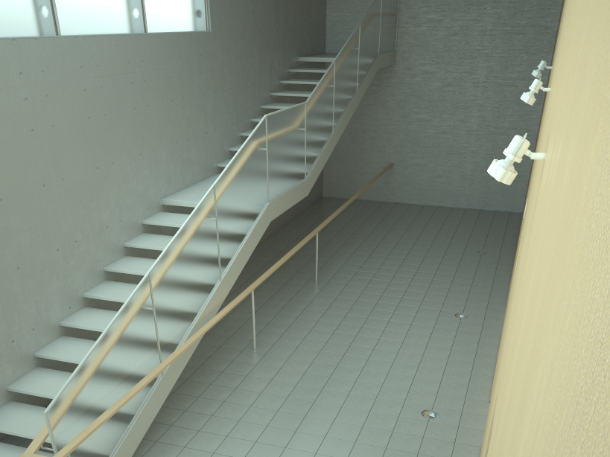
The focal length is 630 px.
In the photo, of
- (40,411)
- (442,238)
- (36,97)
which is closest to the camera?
(40,411)

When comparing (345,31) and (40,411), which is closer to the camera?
(40,411)

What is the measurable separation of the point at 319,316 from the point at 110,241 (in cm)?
307

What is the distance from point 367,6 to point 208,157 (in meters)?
6.45

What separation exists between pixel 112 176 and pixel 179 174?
1629 millimetres

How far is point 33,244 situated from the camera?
265 inches

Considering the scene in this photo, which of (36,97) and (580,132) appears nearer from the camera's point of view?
(580,132)

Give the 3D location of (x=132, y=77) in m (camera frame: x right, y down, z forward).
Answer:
(-2.04, -1.68, 8.48)

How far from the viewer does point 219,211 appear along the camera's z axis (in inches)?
287

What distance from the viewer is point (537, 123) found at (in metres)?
14.7

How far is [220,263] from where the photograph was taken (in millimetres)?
7366

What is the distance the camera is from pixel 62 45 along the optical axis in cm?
725

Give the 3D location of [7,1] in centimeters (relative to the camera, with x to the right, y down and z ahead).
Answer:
(-266, -192, 659)

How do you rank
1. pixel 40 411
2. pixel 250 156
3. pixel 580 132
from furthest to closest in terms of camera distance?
pixel 250 156 > pixel 40 411 > pixel 580 132

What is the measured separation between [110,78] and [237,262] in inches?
95.7

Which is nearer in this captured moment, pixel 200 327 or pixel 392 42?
pixel 200 327

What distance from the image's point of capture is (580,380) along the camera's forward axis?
41 cm

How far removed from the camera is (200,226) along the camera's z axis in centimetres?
689

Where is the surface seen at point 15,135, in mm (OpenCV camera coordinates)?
(-2731, -826, 6558)

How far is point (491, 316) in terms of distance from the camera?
936 cm

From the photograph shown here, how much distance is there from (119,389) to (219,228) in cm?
240

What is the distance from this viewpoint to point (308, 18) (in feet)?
47.6

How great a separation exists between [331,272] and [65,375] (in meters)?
5.61
